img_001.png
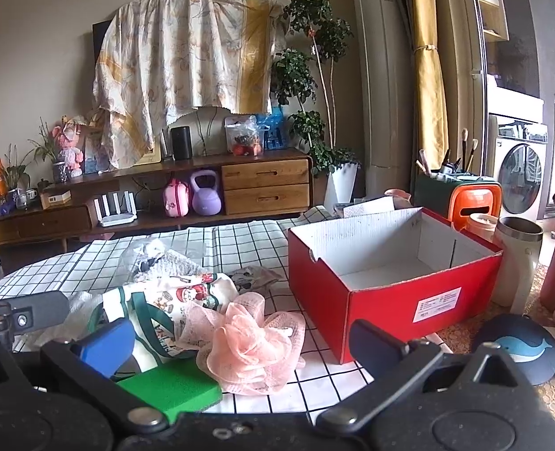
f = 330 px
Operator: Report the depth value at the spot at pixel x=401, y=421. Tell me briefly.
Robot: Roughly 5.2 centimeters from the viewpoint.
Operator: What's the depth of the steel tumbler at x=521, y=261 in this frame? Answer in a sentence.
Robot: I'd estimate 38.9 centimeters.
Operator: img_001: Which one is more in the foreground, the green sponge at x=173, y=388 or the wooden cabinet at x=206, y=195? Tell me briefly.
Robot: The green sponge, I think.
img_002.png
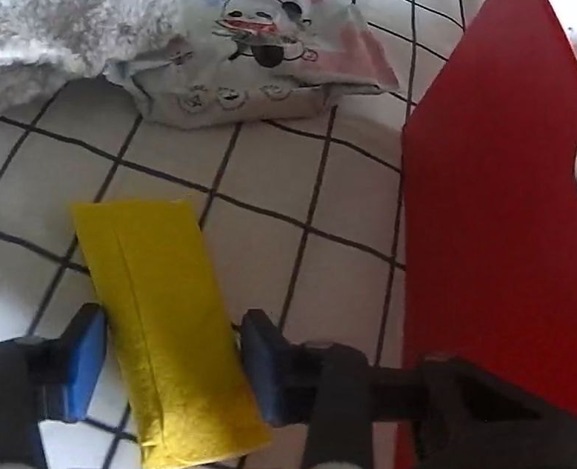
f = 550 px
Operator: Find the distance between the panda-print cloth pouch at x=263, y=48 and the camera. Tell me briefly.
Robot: 22.8 centimeters.
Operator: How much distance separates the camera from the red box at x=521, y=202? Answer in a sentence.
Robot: I'd estimate 15.3 centimeters.
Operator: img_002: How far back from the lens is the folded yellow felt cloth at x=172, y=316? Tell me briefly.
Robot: Roughly 14.4 centimeters.
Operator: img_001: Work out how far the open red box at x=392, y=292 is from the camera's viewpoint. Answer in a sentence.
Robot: I'd say 34.9 centimeters.
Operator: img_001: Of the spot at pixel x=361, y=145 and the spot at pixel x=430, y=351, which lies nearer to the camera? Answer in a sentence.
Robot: Pretty sure it's the spot at pixel x=430, y=351.
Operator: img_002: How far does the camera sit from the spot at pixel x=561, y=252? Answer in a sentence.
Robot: That's 13.1 centimeters.
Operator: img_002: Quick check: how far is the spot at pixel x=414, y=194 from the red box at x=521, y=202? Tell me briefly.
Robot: About 7.6 centimeters apart.
